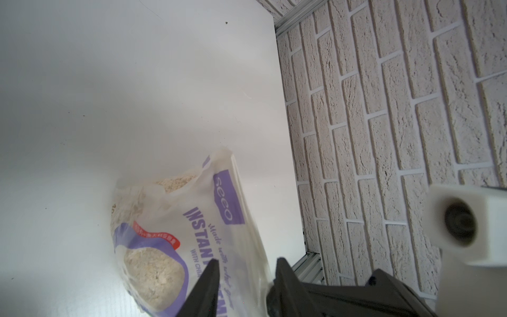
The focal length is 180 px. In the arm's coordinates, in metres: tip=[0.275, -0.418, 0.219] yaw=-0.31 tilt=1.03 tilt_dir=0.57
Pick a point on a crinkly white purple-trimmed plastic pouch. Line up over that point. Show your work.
Crinkly white purple-trimmed plastic pouch: at (198, 233)
Where the gripper would land: (203, 250)
Error right in the image: about -0.003 m
Error up in the image: about 0.010 m
Image right, in the arm's axes = (cos(yaw), sin(yaw)) = (cos(-0.31), sin(-0.31)) = (0.952, -0.305)
Image up, in the arm's axes = (-sin(yaw), cos(yaw)) = (0.305, 0.952)
Move = error right * image right + error up * image up = -0.003 * (0.952, -0.305) + 0.010 * (0.305, 0.952) = (0.000, 0.010) m
Goal = tip + move = (0.275, -0.418) + (0.000, 0.010) = (0.275, -0.408) m
Length of the move = sqrt(0.000^2 + 0.010^2) = 0.010 m
Lined up before the move (within 0.02 m)? 0.010 < 0.02, so yes
